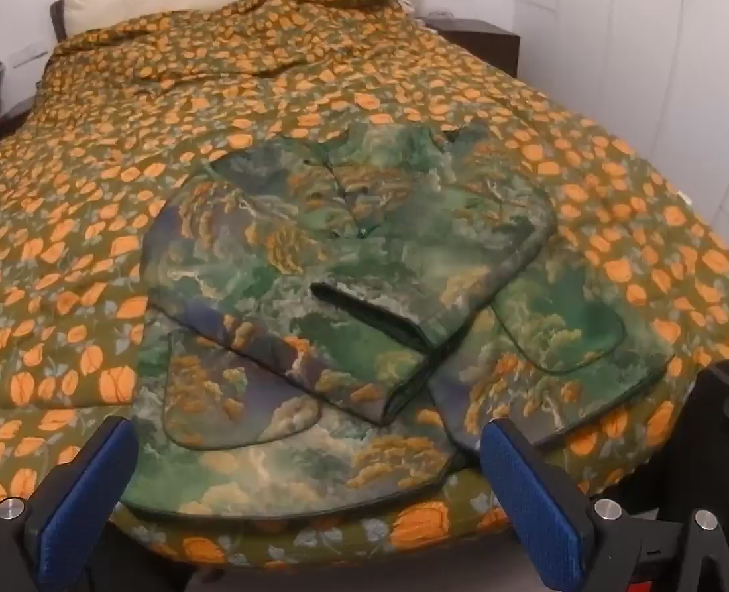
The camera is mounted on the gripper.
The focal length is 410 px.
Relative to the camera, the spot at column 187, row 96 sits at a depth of 99.3 cm.
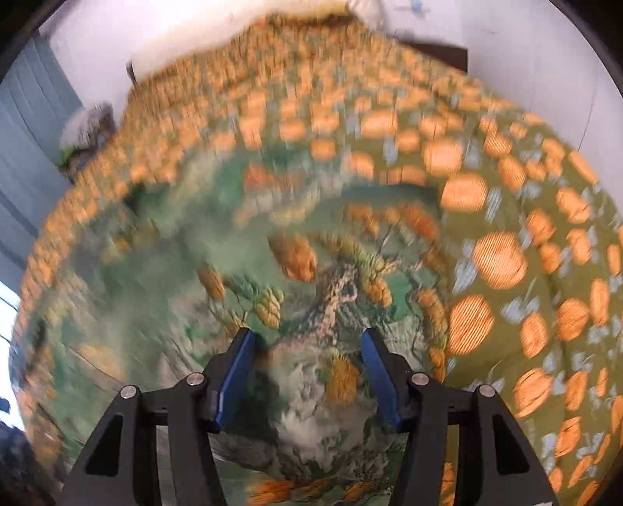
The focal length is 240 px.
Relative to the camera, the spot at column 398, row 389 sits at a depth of 6.9 cm.
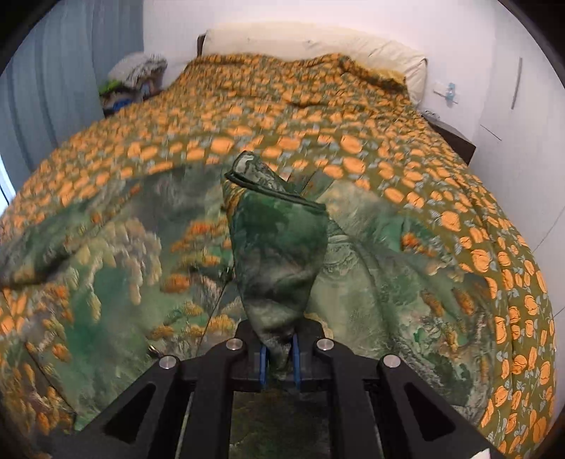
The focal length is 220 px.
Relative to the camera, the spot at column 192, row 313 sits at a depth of 18.3 cm.
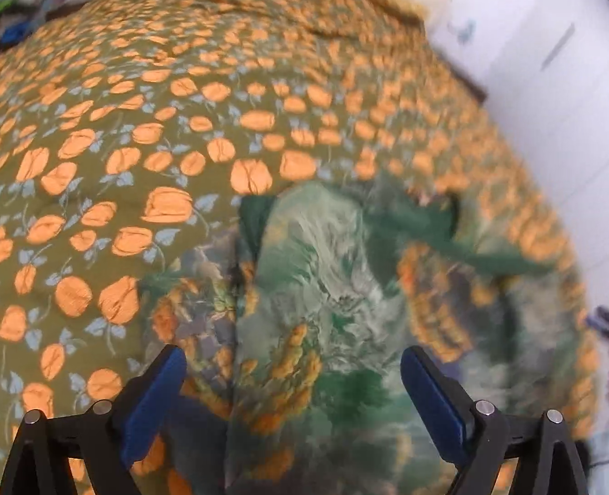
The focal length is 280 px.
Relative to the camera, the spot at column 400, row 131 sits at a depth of 47.7 cm.
